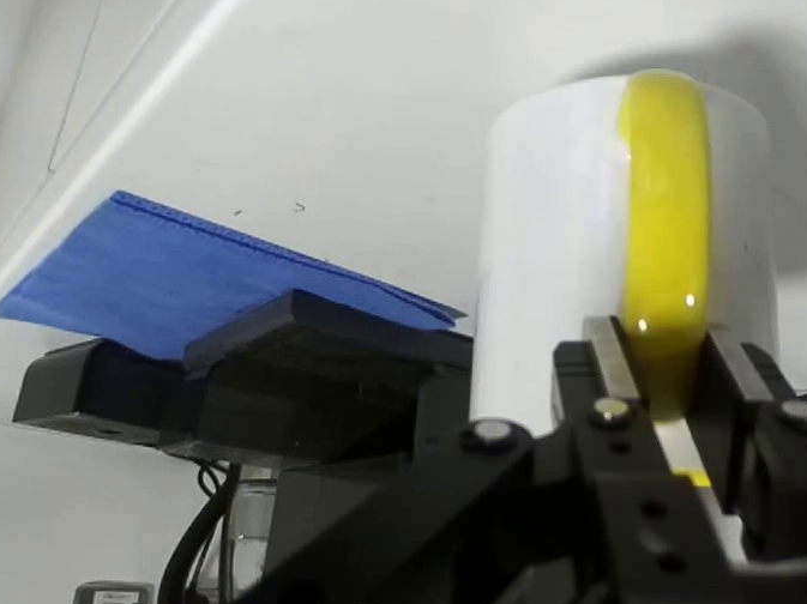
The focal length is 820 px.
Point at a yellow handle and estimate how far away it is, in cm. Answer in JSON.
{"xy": [664, 122], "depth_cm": 16.7}
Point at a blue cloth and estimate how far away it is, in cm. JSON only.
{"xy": [152, 276], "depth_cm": 45.3}
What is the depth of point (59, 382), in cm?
58.1
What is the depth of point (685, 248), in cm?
15.9
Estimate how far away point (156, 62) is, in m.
0.285
